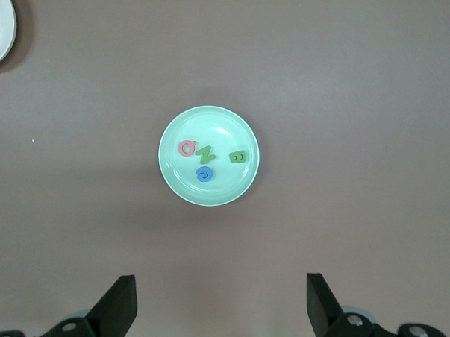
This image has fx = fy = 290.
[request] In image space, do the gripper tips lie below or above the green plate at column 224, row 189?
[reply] below
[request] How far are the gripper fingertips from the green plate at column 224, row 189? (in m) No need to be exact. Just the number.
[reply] 0.43
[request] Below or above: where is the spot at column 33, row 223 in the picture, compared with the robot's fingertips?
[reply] above
